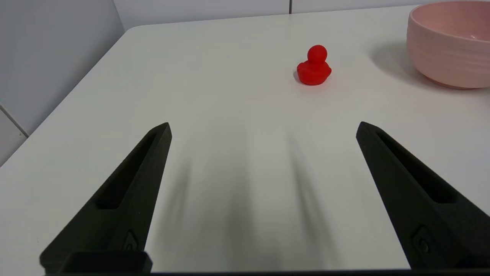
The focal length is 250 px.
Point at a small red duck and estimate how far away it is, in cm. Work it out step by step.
Location: (314, 69)
Edges: (304, 83), (326, 52)
Apparent span = √((326 - 304)² + (83 - 52)²) = 38 px
True span ≈ 4.8 cm
Distance from the camera = focal length · true span / apparent span = 250 · 4.8 / 38 = 31.6 cm
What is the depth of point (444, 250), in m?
0.067
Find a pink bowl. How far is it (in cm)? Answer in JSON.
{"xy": [461, 63], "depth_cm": 26.2}
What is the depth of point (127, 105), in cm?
32.3
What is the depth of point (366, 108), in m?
0.289
